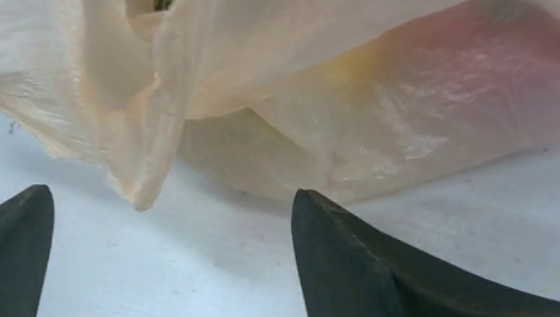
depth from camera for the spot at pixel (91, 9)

Approximately 19.7cm

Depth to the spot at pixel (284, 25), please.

Approximately 17.0cm

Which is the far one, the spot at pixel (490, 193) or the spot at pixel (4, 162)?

The spot at pixel (4, 162)

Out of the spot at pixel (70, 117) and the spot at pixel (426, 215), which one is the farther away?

The spot at pixel (426, 215)

